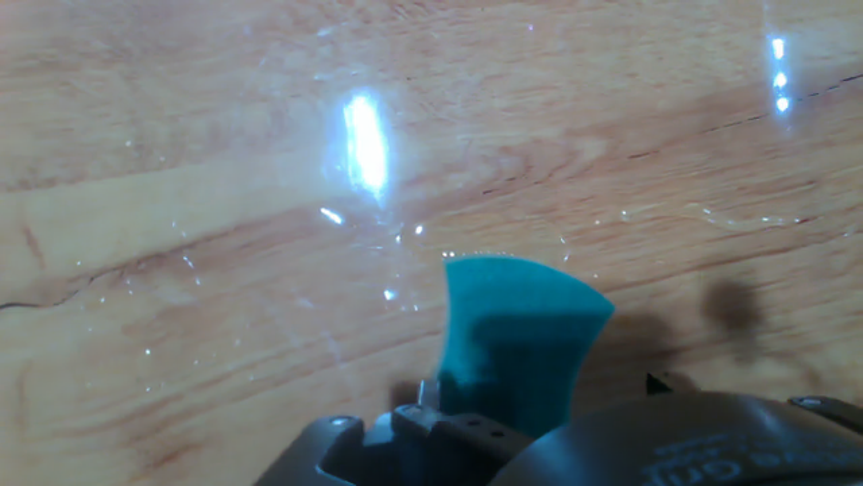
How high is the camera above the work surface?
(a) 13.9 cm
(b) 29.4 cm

b

